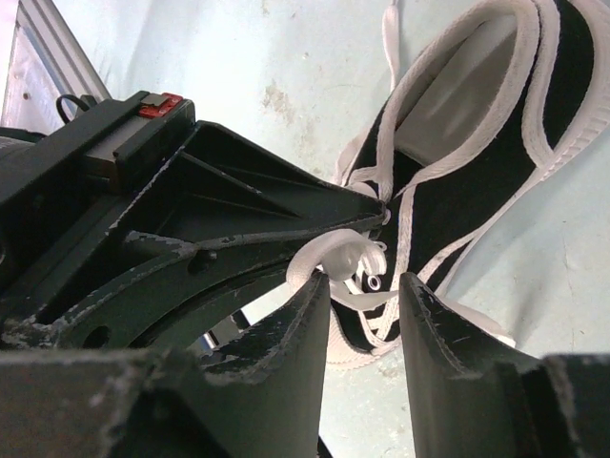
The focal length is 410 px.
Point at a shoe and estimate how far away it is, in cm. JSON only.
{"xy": [508, 94], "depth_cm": 13.7}
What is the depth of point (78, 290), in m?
0.097
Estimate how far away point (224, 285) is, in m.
0.132
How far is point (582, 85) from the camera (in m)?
0.150
